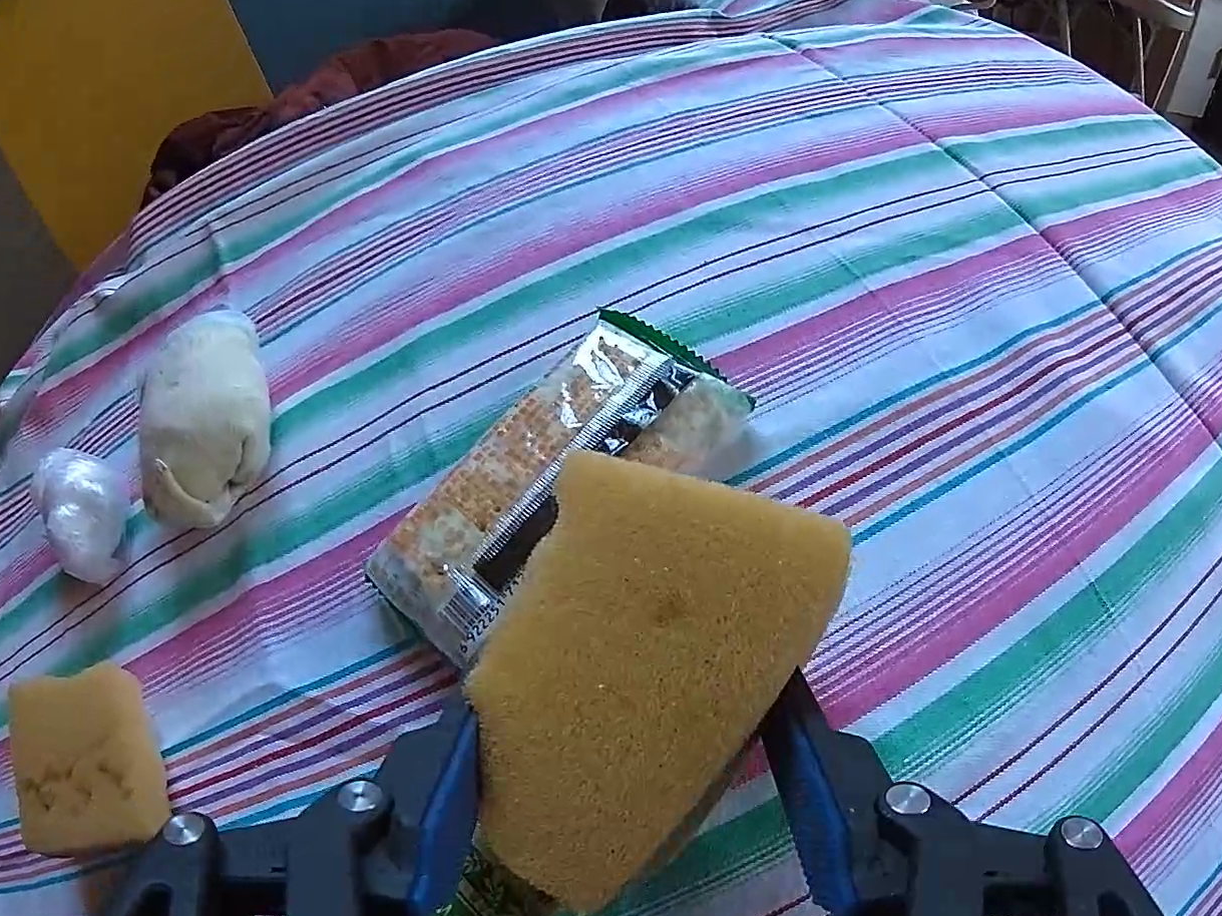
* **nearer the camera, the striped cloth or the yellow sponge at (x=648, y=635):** yellow sponge
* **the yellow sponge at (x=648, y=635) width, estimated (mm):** 47
